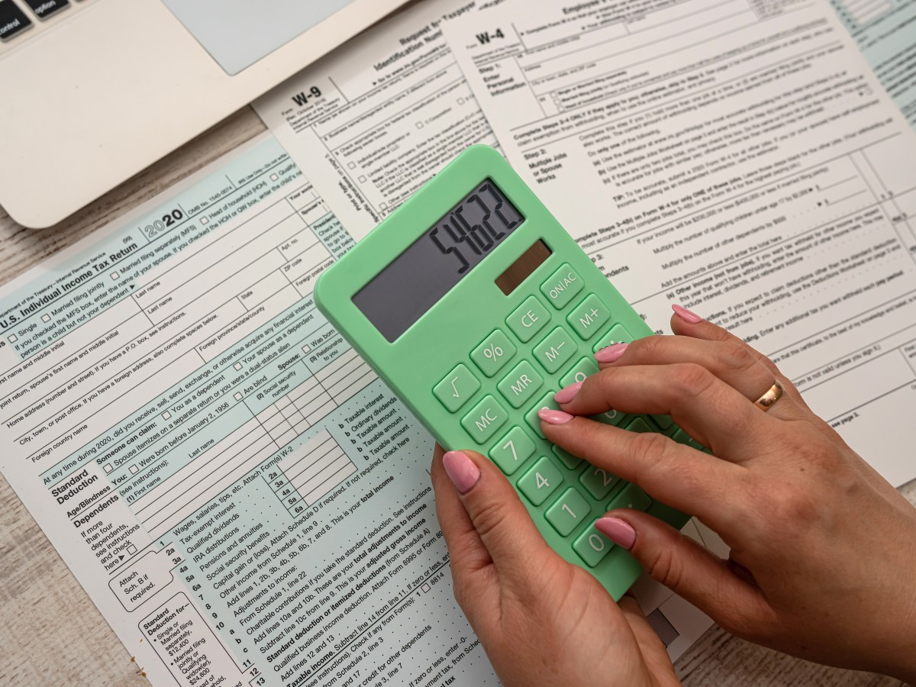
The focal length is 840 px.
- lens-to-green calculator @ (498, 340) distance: 12.3 in.
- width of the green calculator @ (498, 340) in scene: 3.4 in.
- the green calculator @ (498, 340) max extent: 6.4 in.
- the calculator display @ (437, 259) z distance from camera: 12.2 in.
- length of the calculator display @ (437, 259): 2.7 in.
